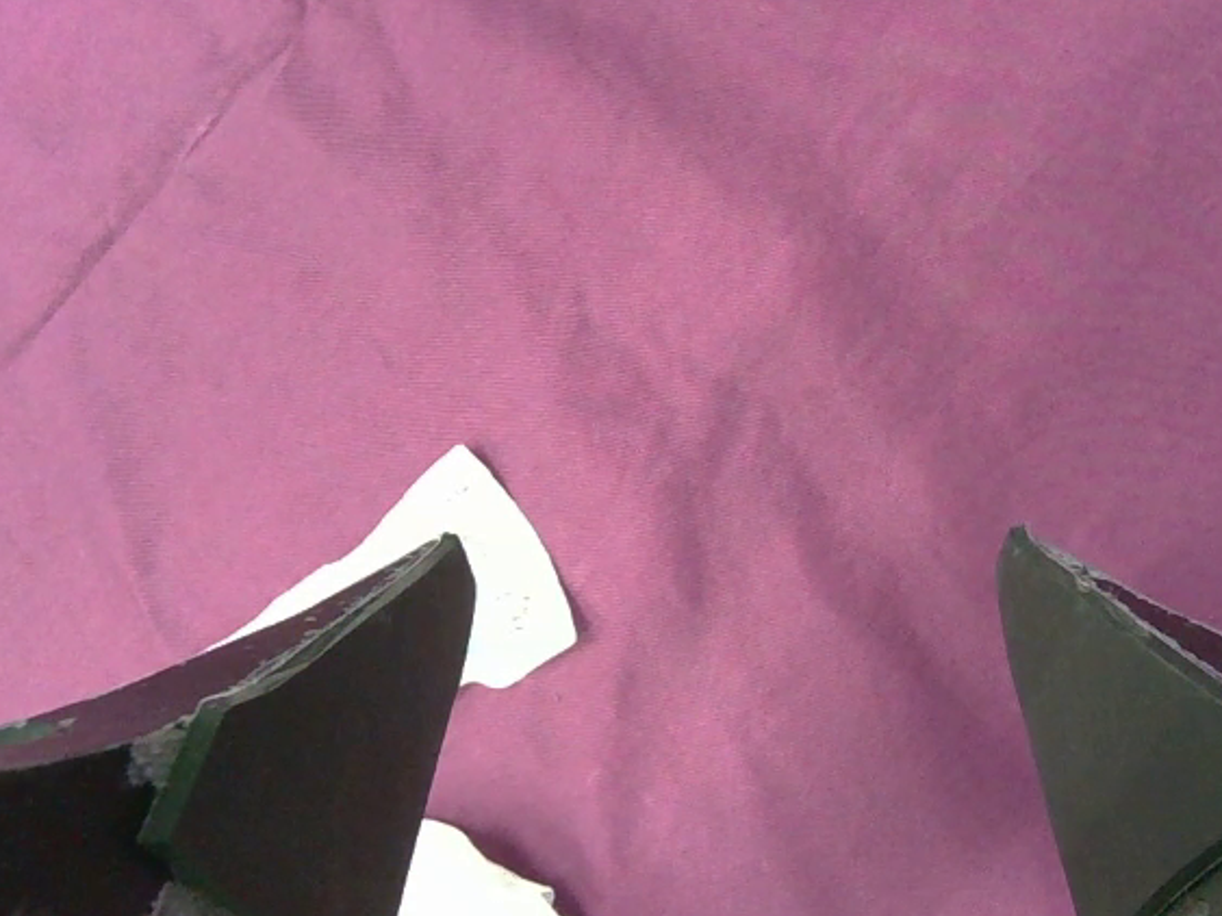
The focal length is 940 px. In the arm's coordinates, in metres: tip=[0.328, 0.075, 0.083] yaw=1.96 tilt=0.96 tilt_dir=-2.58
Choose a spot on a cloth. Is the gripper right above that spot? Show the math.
Cloth: pixel (877, 244)
Where the gripper would land: (805, 539)
Error right in the picture ≈ 0.017 m
Error up in the picture ≈ 0.069 m
Picture right, in the arm's axes = (cos(yaw), sin(yaw)) = (cos(1.96), sin(1.96)) = (-0.379, 0.925)
Picture up, in the arm's axes = (-sin(yaw), cos(yaw)) = (-0.925, -0.379)
Move = error right × picture right + error up × picture up = 0.017 × (-0.379, 0.925) + 0.069 × (-0.925, -0.379) = (-0.070, -0.010) m
Target = tip + move = (0.328, 0.075) + (-0.070, -0.010) = (0.258, 0.065) m
Distance to move = √((-0.070)² + (-0.010)²) = 0.071 m
Lined up (within 0.02 m)? 0.071 ≥ 0.02, so no
